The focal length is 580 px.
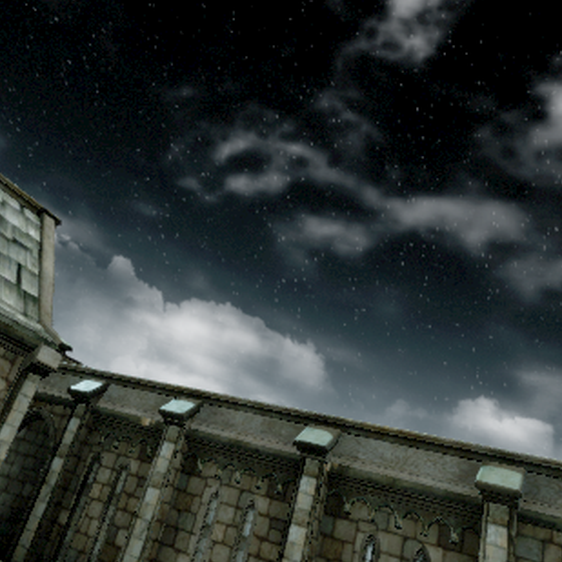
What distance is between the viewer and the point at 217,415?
49.1 feet

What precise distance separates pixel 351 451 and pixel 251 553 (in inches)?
116

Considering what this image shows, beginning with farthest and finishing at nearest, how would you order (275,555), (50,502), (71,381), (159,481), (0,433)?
(71,381)
(50,502)
(159,481)
(275,555)
(0,433)

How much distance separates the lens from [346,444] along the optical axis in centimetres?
1339

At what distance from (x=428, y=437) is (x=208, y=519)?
17.5 feet

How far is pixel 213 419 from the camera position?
1497 centimetres

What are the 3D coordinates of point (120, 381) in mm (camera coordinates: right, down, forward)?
(-4417, 2599, 16514)

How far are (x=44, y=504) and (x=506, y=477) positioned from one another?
35.9 feet

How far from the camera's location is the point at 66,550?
49.7 ft

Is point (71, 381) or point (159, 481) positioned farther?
point (71, 381)

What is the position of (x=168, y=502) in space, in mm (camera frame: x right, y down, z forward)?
(-2647, 4973, 14474)

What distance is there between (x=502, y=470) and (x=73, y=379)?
38.1 ft

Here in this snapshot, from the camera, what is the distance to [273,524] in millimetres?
13400

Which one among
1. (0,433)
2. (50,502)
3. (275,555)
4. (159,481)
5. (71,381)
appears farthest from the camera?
(71,381)

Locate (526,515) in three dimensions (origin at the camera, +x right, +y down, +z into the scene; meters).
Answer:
(4.34, 4.04, 11.34)

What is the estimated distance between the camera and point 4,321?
37.7 feet

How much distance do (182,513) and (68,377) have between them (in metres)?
5.61

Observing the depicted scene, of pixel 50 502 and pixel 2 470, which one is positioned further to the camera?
pixel 2 470

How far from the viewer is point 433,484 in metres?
12.2

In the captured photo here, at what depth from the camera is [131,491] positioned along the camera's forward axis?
595 inches

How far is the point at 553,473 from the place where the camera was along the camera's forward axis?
1155cm

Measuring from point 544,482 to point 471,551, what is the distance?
1837 mm

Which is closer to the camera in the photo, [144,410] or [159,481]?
[159,481]
